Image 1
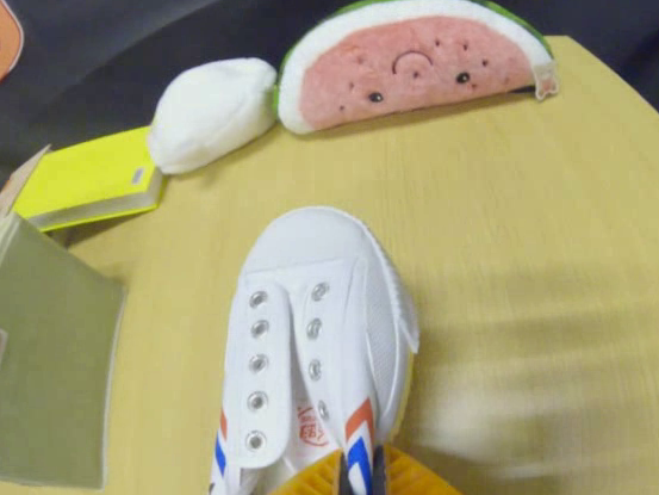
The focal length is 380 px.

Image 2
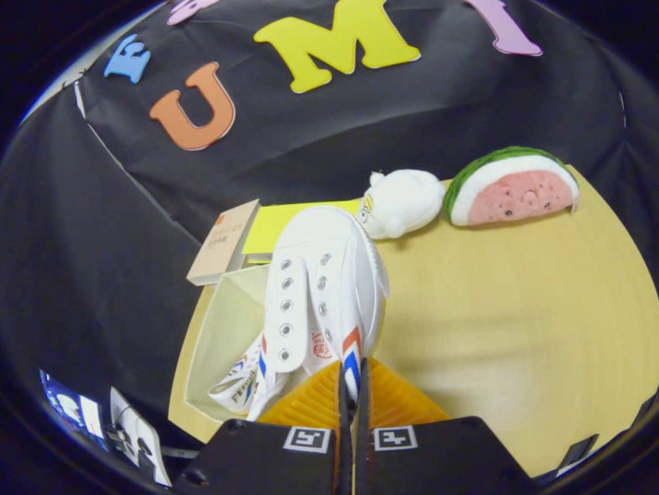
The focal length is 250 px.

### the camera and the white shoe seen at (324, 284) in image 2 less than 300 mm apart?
yes

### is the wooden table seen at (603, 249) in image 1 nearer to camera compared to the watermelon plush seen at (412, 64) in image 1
yes

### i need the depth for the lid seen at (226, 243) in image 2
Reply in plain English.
572 mm, roughly.

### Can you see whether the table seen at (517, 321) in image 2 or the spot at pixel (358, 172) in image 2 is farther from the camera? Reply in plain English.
I think the spot at pixel (358, 172) in image 2.

